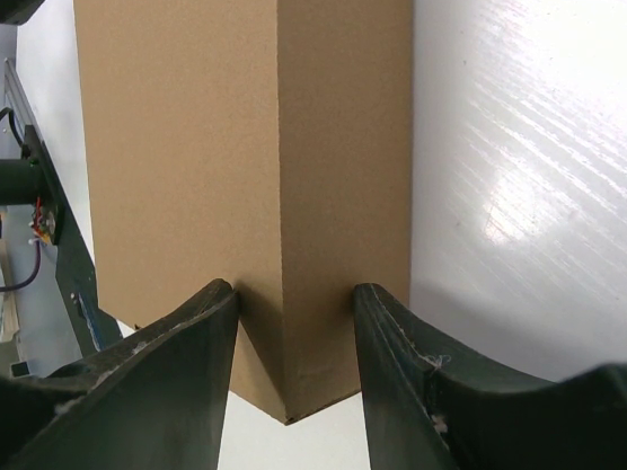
Q1. Is the spot at pixel [495, 194] more distant from the camera than 20 cm? (Y/N)
A1. N

Q2. How far does the camera sit from the spot at pixel [391, 225]?
A2. about 15.7 cm

Q3. In this photo, does the spot at pixel [61, 104] lie less than 80 cm from the point the shot was taken from? (Y/N)
A3. Y

Q4. Work out how far the spot at pixel [258, 283] is from the camera's viewpoint.
A4. about 14.0 cm

Q5. For this image, determine the depth of the spot at pixel [605, 90].
A5. about 11.8 cm

Q6. How much distance separates the camera from the spot at pixel [330, 330]?
A6. about 14.3 cm

